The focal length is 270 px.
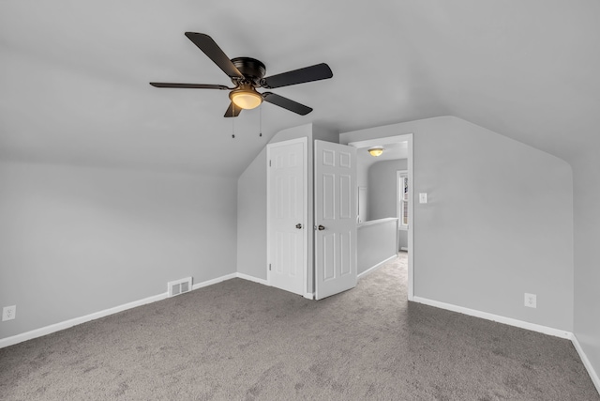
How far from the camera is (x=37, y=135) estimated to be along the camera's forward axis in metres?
2.34

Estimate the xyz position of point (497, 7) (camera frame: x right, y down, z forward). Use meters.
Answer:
(0.76, -0.74, 1.03)

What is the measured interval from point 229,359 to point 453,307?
8.25 feet

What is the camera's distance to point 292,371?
202 cm

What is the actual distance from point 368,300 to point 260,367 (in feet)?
5.74

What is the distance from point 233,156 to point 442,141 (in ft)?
9.04

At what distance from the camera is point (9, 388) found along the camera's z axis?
185 centimetres

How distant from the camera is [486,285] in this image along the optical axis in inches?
113

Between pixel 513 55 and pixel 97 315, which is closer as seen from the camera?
pixel 513 55

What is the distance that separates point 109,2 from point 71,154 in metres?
1.86

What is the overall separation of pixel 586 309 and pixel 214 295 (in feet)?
12.4

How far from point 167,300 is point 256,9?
3.39 metres

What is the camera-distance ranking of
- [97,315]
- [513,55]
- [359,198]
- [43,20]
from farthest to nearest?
[359,198] > [97,315] > [43,20] > [513,55]

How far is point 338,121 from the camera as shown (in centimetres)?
342

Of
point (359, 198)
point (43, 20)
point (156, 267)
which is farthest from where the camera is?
point (359, 198)

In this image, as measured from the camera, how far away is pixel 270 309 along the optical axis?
3.14m

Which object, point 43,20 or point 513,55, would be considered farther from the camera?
point 43,20

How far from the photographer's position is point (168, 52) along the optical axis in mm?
1881

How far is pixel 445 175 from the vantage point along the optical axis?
3.13 meters

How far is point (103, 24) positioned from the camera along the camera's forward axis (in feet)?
5.25

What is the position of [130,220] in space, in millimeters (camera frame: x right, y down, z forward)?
(-2056, 239, 3229)

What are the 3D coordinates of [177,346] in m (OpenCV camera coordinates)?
(-1.09, 1.30, 2.38)

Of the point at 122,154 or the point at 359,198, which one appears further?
the point at 359,198
